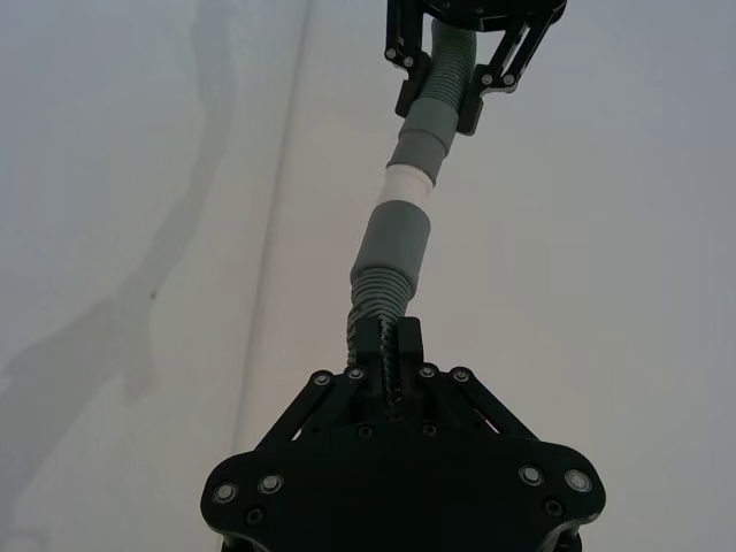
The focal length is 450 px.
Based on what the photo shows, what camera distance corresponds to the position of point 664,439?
42.6 centimetres

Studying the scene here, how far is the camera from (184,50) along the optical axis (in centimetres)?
31.9

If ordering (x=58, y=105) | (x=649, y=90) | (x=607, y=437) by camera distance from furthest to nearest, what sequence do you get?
1. (x=649, y=90)
2. (x=607, y=437)
3. (x=58, y=105)

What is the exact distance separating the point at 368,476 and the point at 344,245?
1.427ft

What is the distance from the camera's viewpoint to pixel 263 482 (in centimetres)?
10.1

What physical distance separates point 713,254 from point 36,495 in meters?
0.612

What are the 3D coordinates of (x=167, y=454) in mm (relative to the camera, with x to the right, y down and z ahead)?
(-115, 104, 261)

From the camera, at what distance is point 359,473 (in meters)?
0.102

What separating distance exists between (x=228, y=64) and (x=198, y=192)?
127mm

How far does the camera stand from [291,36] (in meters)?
0.514

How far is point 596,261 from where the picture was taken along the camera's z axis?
49.1 centimetres

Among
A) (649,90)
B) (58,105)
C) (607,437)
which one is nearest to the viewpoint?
(58,105)

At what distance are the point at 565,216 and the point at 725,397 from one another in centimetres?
23.4

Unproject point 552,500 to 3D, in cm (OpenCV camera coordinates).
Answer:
(4.0, 4.8, 9.6)

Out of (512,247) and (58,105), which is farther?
(512,247)

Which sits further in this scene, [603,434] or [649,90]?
[649,90]

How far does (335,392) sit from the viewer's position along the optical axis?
143 millimetres

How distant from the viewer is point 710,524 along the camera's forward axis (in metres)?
0.401

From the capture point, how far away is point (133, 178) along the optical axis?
26.2cm

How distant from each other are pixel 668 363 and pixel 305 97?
0.497 metres

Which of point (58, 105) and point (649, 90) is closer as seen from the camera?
point (58, 105)

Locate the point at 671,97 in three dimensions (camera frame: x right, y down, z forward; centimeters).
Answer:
(38.3, -22.4, 56.1)

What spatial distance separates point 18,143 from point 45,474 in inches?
5.82
